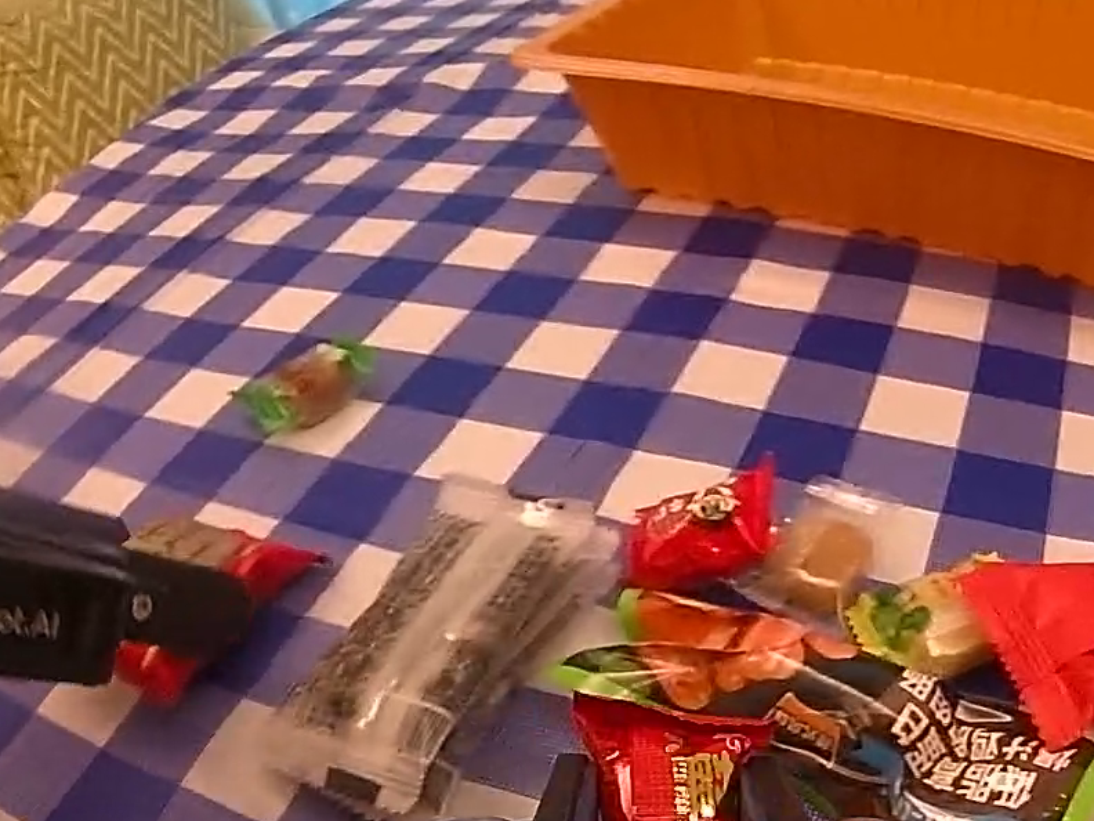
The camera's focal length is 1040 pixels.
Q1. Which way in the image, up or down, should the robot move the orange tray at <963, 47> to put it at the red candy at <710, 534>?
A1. Down

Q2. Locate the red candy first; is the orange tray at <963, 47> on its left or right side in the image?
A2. Right

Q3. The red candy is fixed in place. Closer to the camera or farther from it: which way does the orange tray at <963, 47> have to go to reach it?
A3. Closer

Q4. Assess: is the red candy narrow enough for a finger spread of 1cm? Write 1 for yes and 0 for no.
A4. 0

